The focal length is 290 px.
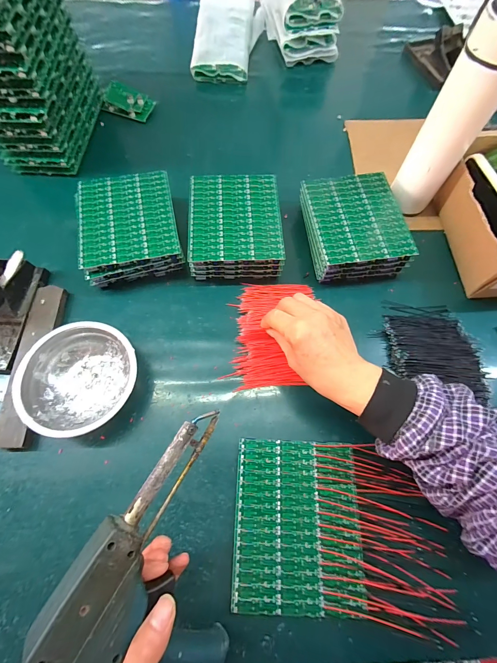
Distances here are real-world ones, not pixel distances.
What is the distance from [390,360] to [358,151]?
0.39m

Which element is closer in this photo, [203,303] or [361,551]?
[361,551]

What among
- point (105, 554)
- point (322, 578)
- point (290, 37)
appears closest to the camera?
point (105, 554)

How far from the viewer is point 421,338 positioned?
1.227 feet

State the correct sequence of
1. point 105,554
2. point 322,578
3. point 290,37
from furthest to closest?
point 290,37 > point 322,578 > point 105,554

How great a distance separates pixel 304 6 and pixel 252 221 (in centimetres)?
48.6

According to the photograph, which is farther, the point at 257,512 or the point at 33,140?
the point at 33,140

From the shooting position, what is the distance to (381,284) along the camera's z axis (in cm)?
42.6

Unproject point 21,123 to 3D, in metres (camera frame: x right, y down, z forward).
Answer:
(-0.323, -0.294, 0.414)

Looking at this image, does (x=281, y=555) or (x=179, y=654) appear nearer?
(x=179, y=654)

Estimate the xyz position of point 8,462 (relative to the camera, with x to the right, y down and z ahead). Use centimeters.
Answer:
(-26.2, 14.3, 31.9)

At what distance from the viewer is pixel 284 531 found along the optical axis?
293mm

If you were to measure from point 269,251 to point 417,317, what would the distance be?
22.2cm

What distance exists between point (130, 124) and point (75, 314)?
1.267 feet

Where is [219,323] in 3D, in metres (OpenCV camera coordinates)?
(-0.040, -0.011, 0.393)

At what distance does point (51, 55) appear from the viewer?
0.42 meters

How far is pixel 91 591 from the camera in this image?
0.19m

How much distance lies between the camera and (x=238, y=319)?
0.39 meters

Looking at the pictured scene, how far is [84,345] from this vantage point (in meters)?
0.37

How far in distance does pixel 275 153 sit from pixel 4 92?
0.40m

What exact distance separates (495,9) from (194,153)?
411 mm

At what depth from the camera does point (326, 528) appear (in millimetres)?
294

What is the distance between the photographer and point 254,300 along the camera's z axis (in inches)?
15.72
